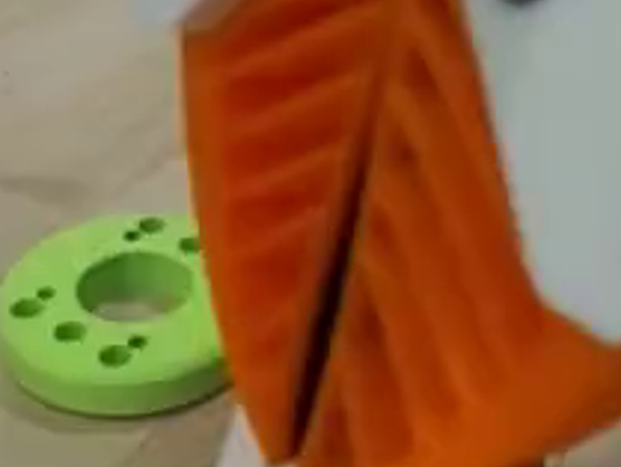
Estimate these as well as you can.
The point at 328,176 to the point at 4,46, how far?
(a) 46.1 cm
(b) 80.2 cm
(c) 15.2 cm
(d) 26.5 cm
(a) 46.1 cm
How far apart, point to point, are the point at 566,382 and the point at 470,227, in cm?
2.0 cm
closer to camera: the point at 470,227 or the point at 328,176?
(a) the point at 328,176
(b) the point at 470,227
(b) the point at 470,227
